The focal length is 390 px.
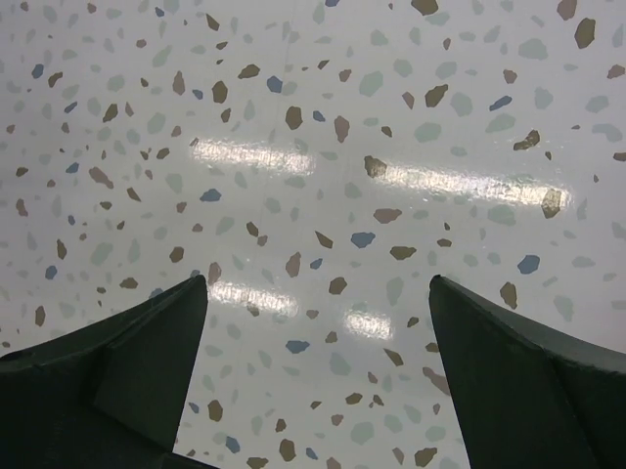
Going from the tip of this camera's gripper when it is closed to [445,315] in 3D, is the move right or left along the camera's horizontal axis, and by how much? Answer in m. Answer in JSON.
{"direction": "right", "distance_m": 0.044}

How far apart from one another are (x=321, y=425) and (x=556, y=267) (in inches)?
8.49

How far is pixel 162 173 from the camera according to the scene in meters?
0.339

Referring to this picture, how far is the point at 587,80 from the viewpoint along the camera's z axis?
0.860 ft

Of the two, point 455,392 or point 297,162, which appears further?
point 297,162

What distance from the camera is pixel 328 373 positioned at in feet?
1.013

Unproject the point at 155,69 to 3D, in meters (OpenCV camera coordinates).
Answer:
(-0.147, -0.152, 0.339)

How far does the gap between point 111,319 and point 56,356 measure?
28 mm

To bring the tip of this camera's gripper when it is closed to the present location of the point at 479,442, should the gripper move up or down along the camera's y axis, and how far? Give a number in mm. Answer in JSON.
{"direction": "down", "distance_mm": 37}

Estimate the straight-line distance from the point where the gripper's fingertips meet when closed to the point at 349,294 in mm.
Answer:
158

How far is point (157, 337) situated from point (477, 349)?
8.8 centimetres

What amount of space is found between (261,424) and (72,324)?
0.677 ft

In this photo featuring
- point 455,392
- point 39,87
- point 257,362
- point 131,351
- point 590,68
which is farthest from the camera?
point 39,87

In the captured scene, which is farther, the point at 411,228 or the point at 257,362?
the point at 257,362

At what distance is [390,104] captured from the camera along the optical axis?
293mm

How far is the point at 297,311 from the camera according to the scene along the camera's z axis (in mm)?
313

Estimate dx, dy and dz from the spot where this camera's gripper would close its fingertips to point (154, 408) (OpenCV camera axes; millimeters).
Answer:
(-43, 27, -47)

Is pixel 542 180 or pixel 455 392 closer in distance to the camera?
pixel 455 392

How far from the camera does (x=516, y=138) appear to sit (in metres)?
0.273

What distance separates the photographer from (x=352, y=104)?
0.300 metres

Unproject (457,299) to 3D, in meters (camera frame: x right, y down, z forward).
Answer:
(0.043, 0.019, 0.122)

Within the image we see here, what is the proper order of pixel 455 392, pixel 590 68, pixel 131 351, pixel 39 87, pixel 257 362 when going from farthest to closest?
1. pixel 39 87
2. pixel 257 362
3. pixel 590 68
4. pixel 455 392
5. pixel 131 351

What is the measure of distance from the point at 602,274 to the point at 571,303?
28 millimetres

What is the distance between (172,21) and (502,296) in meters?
0.355

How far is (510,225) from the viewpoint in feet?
0.904

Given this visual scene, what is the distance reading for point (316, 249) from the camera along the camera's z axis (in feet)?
1.013

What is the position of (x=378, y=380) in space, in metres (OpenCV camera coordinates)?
(0.045, 0.109, 0.300)
